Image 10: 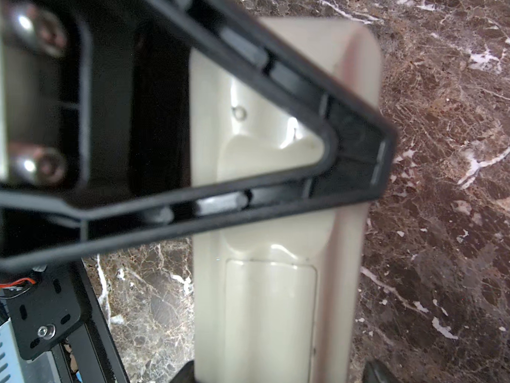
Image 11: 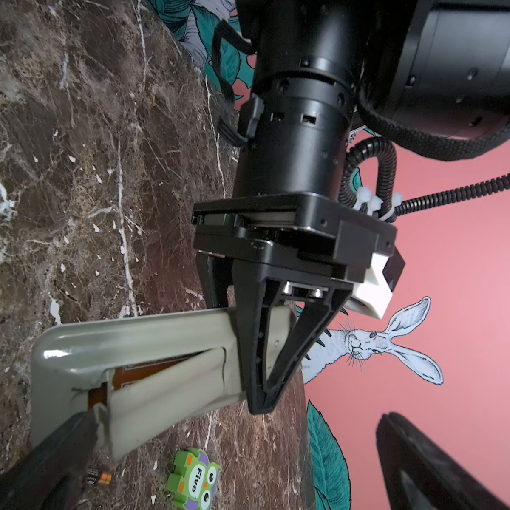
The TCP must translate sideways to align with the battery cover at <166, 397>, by 2.7 centimeters to the left.
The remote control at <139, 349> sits 4.7 centimeters from the gripper's fingertips.
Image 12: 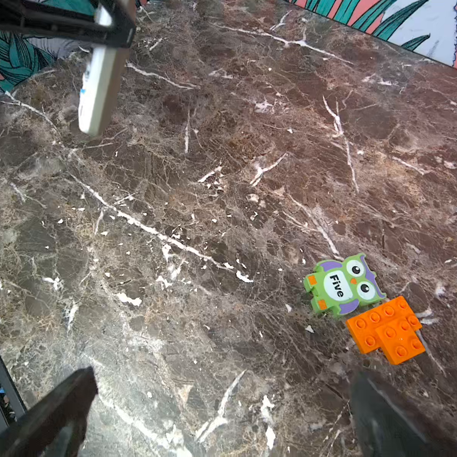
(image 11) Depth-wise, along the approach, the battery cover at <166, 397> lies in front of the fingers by 2.2 centimeters.
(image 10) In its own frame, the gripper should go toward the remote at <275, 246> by 0.0 centimeters to the left and 5.5 centimeters up.
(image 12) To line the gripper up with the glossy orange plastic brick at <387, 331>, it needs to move 15.9 centimeters to the right.
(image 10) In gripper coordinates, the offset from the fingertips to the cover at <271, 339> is 0.2 centimeters to the left, 3.4 centimeters up and 1.5 centimeters back.
